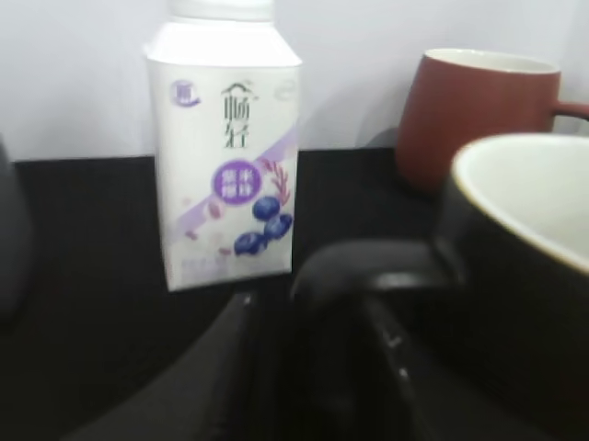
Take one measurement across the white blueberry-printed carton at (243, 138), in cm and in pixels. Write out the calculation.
Actual size ≈ 5.4 cm
Endpoints: (155, 147), (297, 134)
Size in the image = √((297 - 155)² + (147 - 134)²) = 143 px
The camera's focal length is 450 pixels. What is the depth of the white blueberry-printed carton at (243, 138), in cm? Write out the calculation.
Depth = focal length · actual size / size in the image = 450 · 5.4 / 143 = 17.0 cm
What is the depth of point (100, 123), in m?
0.290
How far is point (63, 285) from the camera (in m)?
0.184
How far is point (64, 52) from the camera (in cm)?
26.7
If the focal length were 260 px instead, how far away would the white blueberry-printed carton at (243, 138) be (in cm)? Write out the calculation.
Depth = focal length · actual size / size in the image = 260 · 5.4 / 143 = 9.8 cm
